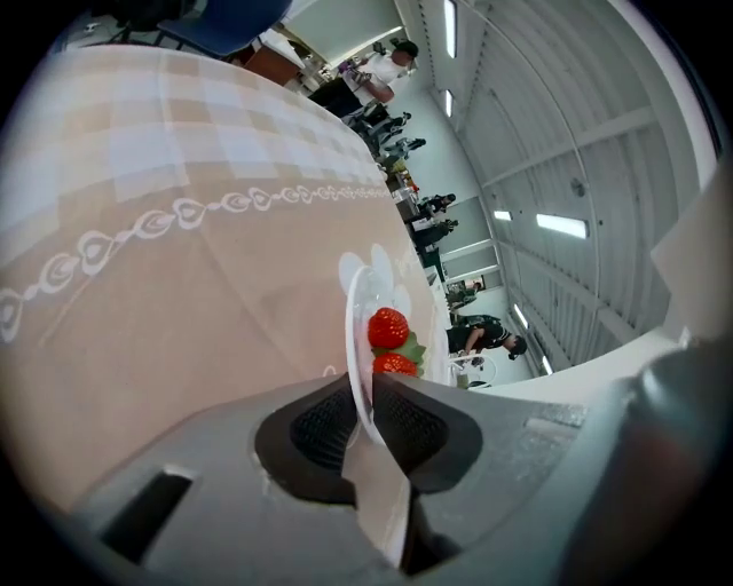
Say the depth of pixel <417, 388>. I need it in cm. -> 7.9
What's the range from the camera to pixel <379, 214>? I need it in cm. -> 29.4
How far away from the viewer does pixel <360, 180> sit? I need it in cm. -> 26.6
Is pixel <263, 286> at less than 20 centimeters from the camera? (Y/N) -> Y
Which of these is closer to the viewer: pixel <306, 197> or pixel <218, 331>? -> pixel <218, 331>
Depth estimate for pixel <471, 175>, please. I need it in cm. -> 383.1
